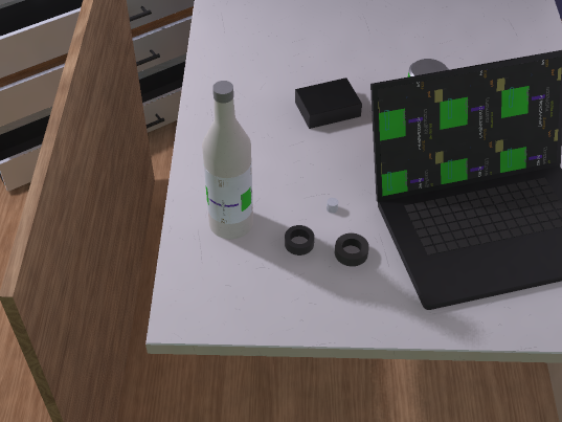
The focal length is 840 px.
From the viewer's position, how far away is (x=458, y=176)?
1483mm

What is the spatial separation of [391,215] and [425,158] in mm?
113

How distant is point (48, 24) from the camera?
6.889ft

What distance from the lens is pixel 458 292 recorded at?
134.0 centimetres

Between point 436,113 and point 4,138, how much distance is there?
150.1 centimetres

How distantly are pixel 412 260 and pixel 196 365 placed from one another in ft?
2.74

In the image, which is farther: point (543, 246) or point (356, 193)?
point (356, 193)

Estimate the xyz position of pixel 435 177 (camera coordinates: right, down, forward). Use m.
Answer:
(0.268, -0.058, 1.472)

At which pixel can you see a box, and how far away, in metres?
[328, 103], 1.597 metres

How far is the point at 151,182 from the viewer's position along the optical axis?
2379 mm

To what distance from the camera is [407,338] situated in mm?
1297

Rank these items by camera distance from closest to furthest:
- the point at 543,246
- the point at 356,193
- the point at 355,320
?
the point at 355,320, the point at 543,246, the point at 356,193

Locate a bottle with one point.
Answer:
(227, 169)

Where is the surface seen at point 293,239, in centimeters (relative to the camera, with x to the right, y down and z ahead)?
(2.1, 4.8, 142.5)

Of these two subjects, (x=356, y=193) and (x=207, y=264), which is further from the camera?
(x=356, y=193)

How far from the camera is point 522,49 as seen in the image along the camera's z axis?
69.28 inches

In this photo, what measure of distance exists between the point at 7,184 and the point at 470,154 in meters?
1.42

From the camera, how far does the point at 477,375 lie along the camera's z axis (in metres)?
2.03

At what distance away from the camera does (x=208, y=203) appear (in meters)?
1.39
